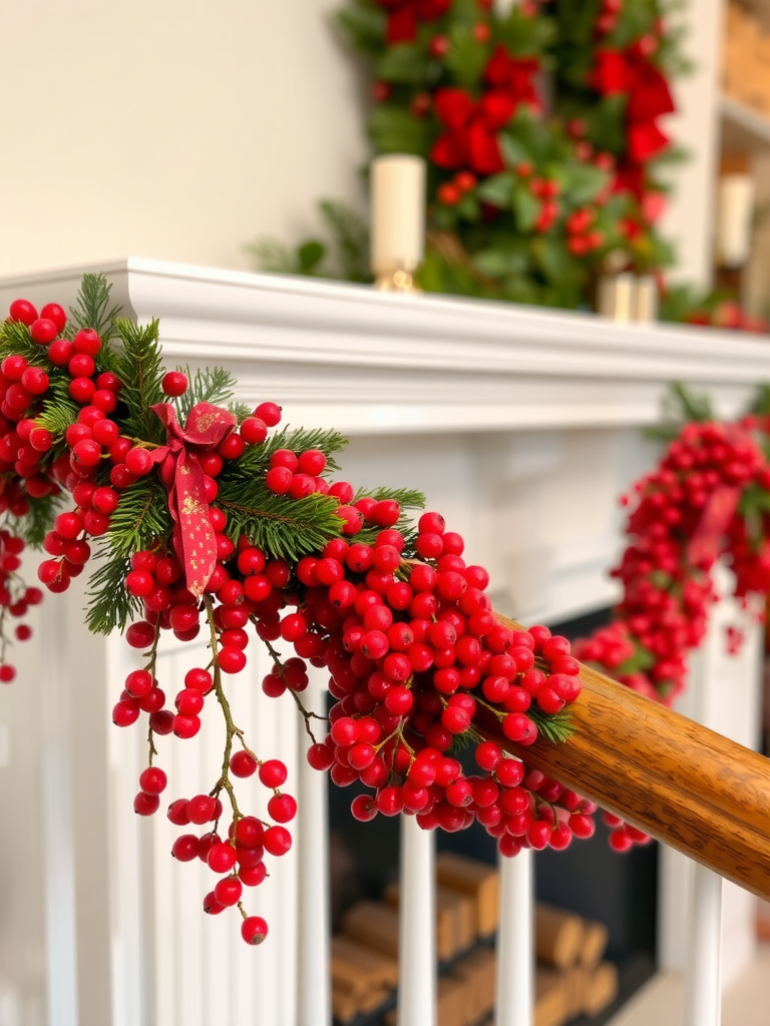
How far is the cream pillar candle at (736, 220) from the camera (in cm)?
200.0
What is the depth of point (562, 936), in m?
1.70
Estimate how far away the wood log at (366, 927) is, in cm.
138.7
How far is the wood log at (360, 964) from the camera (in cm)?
136.4
